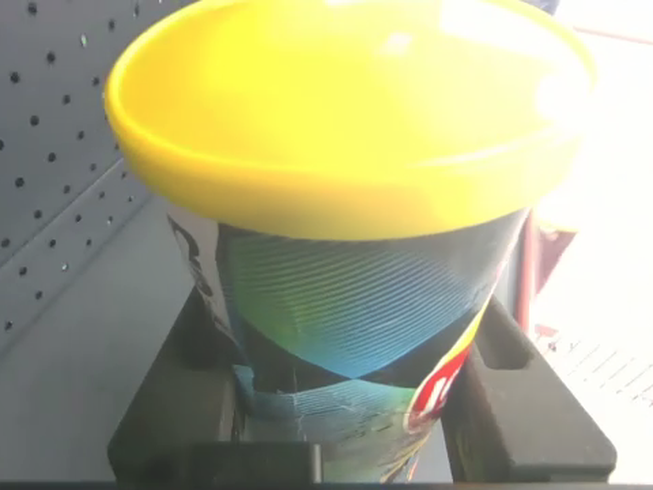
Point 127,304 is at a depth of 28.4 centimeters.
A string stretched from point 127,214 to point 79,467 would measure 17.3 centimeters.
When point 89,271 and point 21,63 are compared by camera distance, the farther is point 89,271.
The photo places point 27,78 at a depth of 21.4 centimeters.
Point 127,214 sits 32.0 centimeters from the camera.
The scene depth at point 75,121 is 25.0 centimeters.
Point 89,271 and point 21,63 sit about 13.9 centimeters from each other.
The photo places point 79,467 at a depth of 21.5 centimeters.
